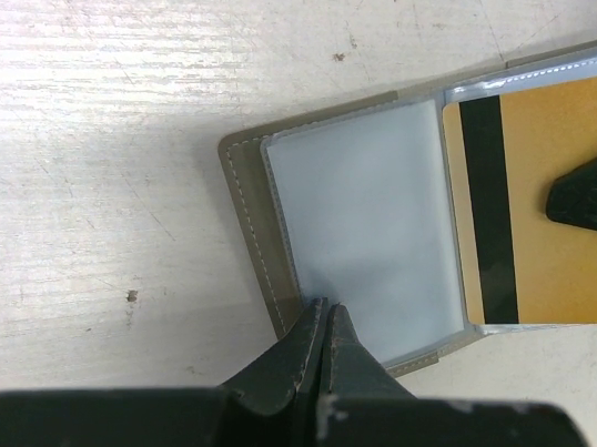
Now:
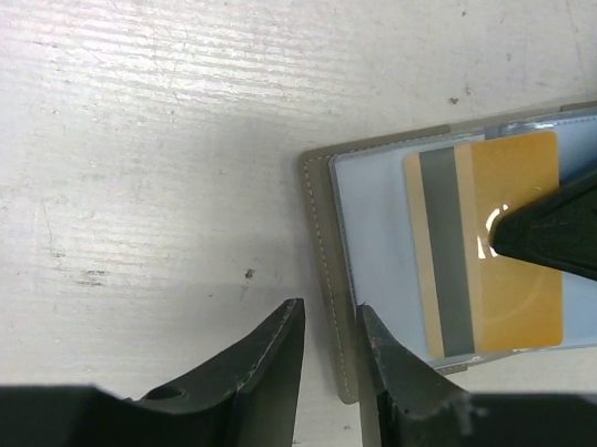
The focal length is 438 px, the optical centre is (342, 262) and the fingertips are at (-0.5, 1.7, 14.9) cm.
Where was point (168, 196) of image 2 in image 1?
[2, 220]
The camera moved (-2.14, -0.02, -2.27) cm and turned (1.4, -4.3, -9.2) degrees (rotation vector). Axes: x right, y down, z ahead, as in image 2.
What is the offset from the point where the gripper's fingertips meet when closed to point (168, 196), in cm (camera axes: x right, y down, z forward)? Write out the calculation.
In image 1: (2, 220)
Lens distortion: small
With the camera's turn undone = (2, 220) rotated by (-1.4, 4.3, 9.2) degrees = (62, 184)
Parallax in x = 62 - 168 = -106 px
Pixels from centre = 62 - 342 = -280 px
Depth = (focal length * move right - pixels from centre * move ahead) / parallax = (438 * (-2.14) - (-280) * (-2.27)) / (-106) = (-937.32 - 635.6) / (-106) = -1572.92 / (-106) = 14.8 cm
Right of the camera = (x - centre x) * depth / focal length = (168 - 342) * 14.8 / 438 = -5.9 cm
Down from the camera = (y - centre y) * depth / focal length = (196 - 262) * 14.8 / 438 = -2.2 cm
From the fingertips = (right, down, depth) - fingertips = (-5.9, -2.2, 14.8) - (-0.5, 1.7, 14.9) = (-5.4, -3.9, -0.1) cm
Between the fingers? no
